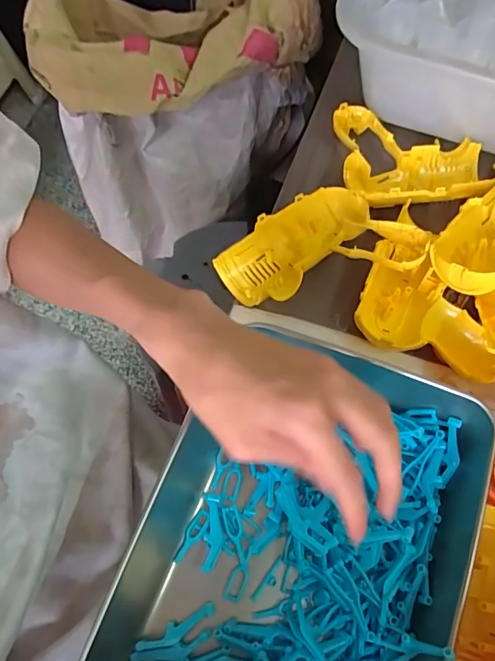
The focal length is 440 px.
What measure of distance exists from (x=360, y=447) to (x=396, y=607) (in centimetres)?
12.4

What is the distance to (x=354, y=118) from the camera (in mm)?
454

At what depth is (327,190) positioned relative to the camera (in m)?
0.403

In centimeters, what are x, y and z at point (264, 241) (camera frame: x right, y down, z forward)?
(1.8, -6.9, 39.4)

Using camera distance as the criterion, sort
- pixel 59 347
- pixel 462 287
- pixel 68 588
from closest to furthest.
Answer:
pixel 462 287, pixel 68 588, pixel 59 347

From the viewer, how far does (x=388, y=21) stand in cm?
39.8

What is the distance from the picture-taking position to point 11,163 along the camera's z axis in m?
0.345

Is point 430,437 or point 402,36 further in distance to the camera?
point 402,36

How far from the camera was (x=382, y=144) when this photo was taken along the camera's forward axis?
0.437 meters

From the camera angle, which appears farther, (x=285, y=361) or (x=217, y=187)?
(x=217, y=187)

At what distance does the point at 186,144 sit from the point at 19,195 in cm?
46.7

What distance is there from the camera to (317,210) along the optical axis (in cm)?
40.6

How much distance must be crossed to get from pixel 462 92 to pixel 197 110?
472mm

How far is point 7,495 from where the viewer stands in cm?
35.8

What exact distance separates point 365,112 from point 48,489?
44.6 cm

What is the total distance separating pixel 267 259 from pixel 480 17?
0.838 ft

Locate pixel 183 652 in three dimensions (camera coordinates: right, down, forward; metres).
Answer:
(-0.040, 0.208, 0.259)

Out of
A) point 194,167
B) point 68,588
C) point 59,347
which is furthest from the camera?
point 194,167

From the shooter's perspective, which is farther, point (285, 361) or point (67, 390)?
point (67, 390)

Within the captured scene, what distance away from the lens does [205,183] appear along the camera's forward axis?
0.777 m

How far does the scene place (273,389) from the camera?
0.699ft

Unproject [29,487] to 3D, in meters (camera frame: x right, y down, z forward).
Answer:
(-0.178, 0.135, 0.371)

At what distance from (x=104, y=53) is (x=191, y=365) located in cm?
54.9
